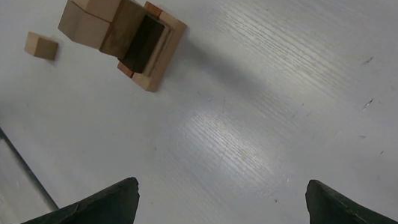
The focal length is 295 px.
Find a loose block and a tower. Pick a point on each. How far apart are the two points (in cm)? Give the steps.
Loose block: at (42, 45), depth ≈ 43.3 cm
Tower: at (121, 30), depth ≈ 29.8 cm
Gap across the image ≈ 17.3 cm
Depth gap = 43.3 - 29.8 = 13.5 cm
Straight-line distance = √(gap across the image² + depth gap²) = √(17.3² + 13.5²) = 21.9 cm
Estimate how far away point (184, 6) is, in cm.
33.8
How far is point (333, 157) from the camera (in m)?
0.264
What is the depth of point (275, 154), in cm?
29.0
